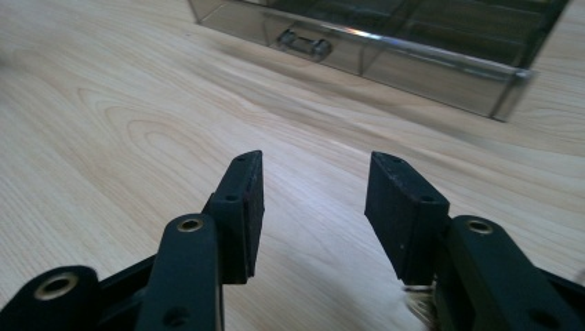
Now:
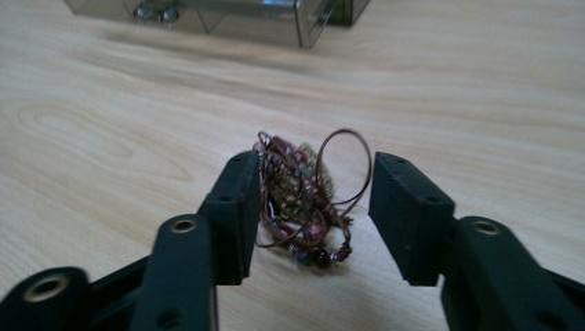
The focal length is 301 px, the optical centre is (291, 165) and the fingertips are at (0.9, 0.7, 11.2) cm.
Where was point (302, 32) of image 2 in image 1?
[508, 101]
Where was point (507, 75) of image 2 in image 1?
out of view
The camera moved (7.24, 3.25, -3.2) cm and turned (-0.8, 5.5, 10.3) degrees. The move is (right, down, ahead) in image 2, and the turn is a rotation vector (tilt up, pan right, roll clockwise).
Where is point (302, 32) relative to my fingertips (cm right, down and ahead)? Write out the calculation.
Same point in image 1: (508, 101)
Lens distortion: small
Without the rotation = (508, 101) rotated by (0.8, -5.5, -10.3) degrees = (454, 67)
Shift in x = 454 - 302 = 152 px
Pixels from centre = 454 - 291 = 163 px
Depth = (focal length * move right - pixels from centre * move ahead) / shift = (301 * 7.24 - 163 * (-3.2)) / 152 = (2179.24 - (-521.6)) / 152 = 2700.84 / 152 = 17.8 cm
Right of the camera = (x - centre x) * depth / focal length = (302 - 291) * 17.8 / 301 = 0.7 cm
Down from the camera = (y - centre y) * depth / focal length = (32 - 165) * 17.8 / 301 = -7.9 cm
Offset = (right, down, depth) - fingertips = (0.7, -7.9, 17.8) - (0.9, 0.7, 11.2) = (-0.2, -8.6, 6.6) cm
Would closing now pinch that exact spot? no
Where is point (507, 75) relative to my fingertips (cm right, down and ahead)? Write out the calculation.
Same point in image 1: out of view, so can't triangulate
Estimated depth: about 19.5 cm
Right of the camera = (x - centre x) * depth / focal length = (507 - 291) * 19.5 / 301 = 14.0 cm
Down from the camera = (y - centre y) * depth / focal length = (75 - 165) * 19.5 / 301 = -5.8 cm
Offset = (right, down, depth) - fingertips = (14.0, -5.8, 19.5) - (0.9, 0.7, 11.2) = (13.1, -6.5, 8.3) cm
Would closing now pinch that exact spot? no
